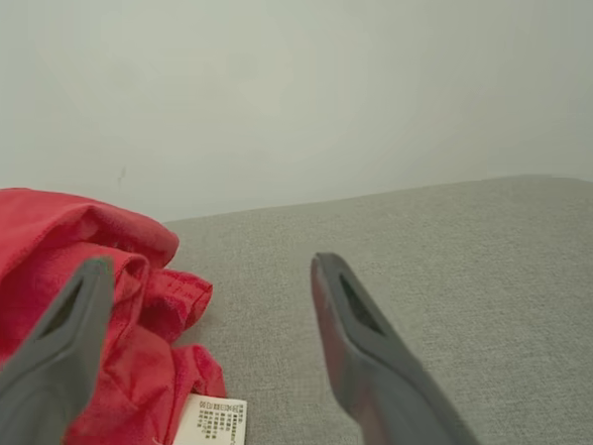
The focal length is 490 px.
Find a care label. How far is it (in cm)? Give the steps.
Position in the image: (213, 418)
Edges: (180, 420), (244, 429)
Apparent span = √((244 - 180)² + (429 - 420)²) = 65 px
Real span ≈ 3.0 cm
Depth = focal length × real span / apparent span = 490 × 3.0 / 65 = 22.6 cm
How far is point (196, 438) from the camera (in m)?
0.227
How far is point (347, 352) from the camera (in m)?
0.085
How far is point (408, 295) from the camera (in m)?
0.317
